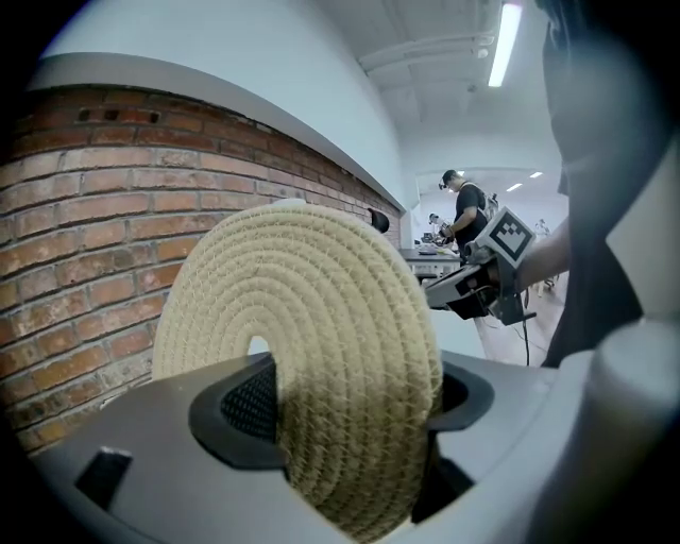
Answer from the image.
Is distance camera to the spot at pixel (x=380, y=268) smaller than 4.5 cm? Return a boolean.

False

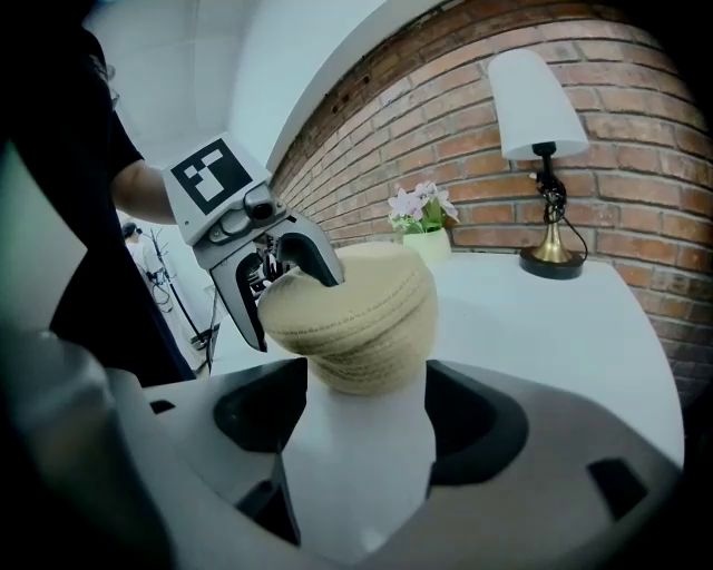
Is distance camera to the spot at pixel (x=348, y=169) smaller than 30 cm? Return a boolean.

False

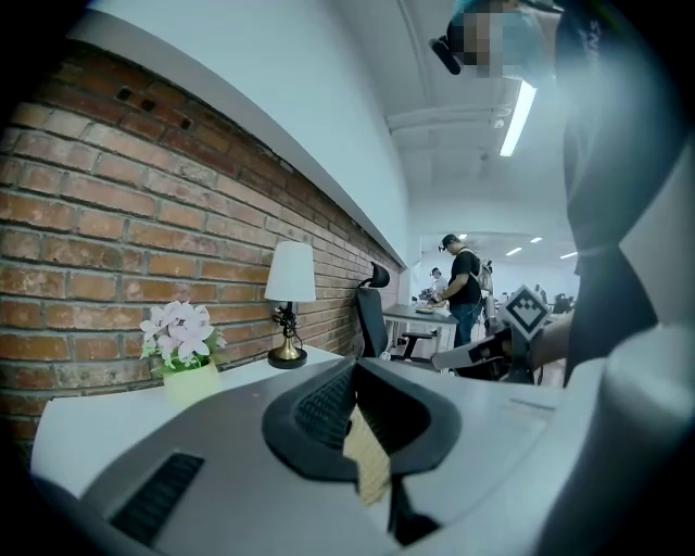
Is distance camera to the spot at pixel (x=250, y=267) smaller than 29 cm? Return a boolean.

False

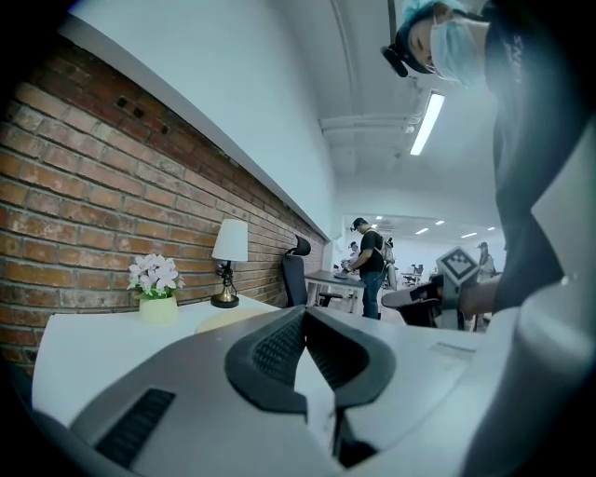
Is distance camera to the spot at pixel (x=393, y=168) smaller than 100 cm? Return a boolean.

False

